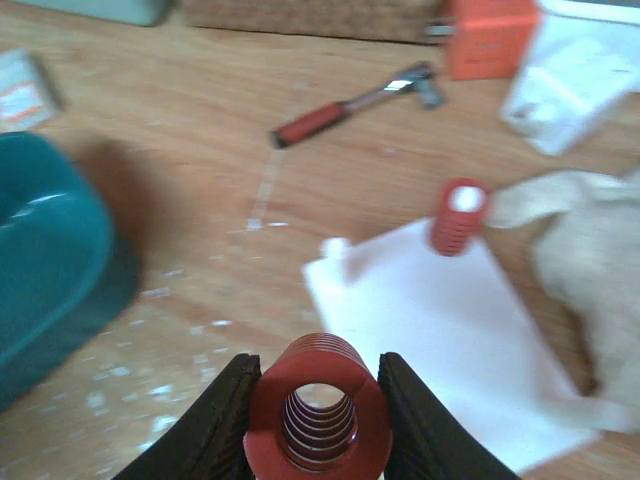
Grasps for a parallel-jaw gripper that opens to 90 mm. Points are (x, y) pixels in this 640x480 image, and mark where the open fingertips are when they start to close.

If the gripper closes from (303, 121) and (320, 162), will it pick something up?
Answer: No

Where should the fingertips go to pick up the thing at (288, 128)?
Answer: [[347, 99], [359, 127]]

